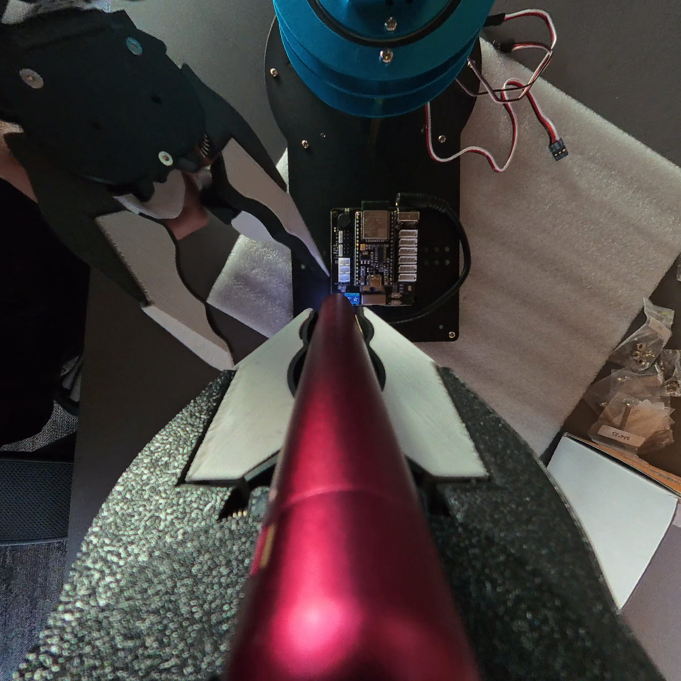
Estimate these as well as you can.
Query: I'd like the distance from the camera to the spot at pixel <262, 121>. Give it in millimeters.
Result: Roughly 226 millimeters.
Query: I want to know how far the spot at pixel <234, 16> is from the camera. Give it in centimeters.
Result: Roughly 22.0 centimeters.
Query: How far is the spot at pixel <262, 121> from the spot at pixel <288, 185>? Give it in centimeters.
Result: Roughly 5.8 centimeters.
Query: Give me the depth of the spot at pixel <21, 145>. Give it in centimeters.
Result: Roughly 10.8 centimeters.
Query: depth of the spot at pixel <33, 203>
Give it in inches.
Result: Roughly 10.8 inches.
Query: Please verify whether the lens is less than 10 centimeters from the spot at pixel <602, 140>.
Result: No.
